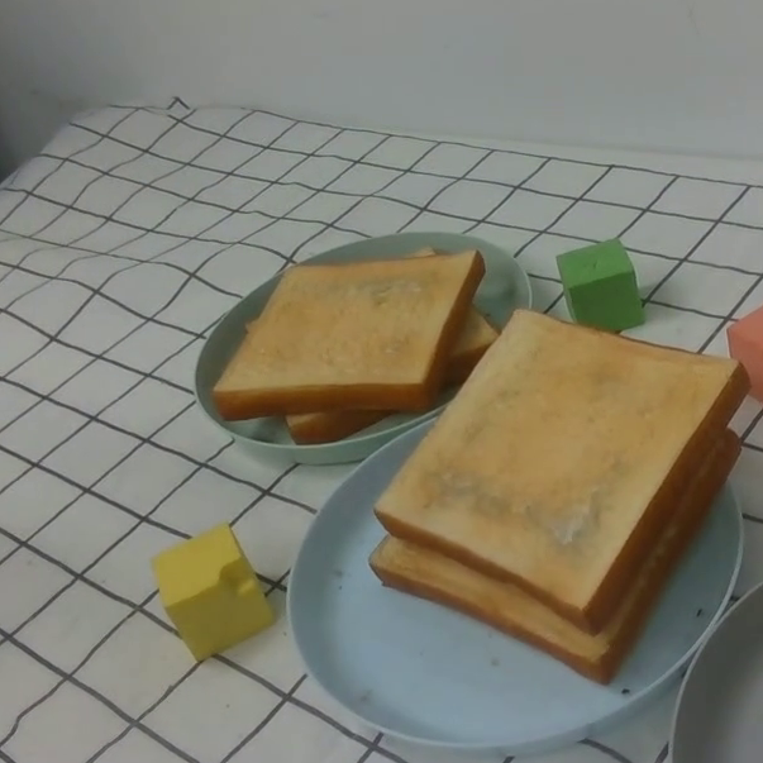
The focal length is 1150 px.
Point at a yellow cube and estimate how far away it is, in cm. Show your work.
Pixel: (213, 597)
Endpoints: (185, 541), (236, 643)
Span in the image = √((236 − 185)² + (643 − 541)²) = 114 px
Real span ≈ 4.8 cm
Distance from the camera = focal length × real span / span in the image = 1150 × 4.8 / 114 = 48.4 cm
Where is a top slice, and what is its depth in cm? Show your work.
Pixel: (544, 477)
Endpoints: (485, 574), (627, 338)
Span in the image = √((627 − 485)² + (574 − 338)²) = 275 px
Real span ≈ 11.3 cm
Distance from the camera = focal length × real span / span in the image = 1150 × 11.3 / 275 = 47.3 cm
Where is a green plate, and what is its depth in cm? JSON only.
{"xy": [505, 287], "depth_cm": 62.7}
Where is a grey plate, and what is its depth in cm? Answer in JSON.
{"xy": [730, 730], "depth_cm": 39.2}
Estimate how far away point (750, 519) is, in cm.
46.9
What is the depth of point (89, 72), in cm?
101.1
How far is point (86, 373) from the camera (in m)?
0.678
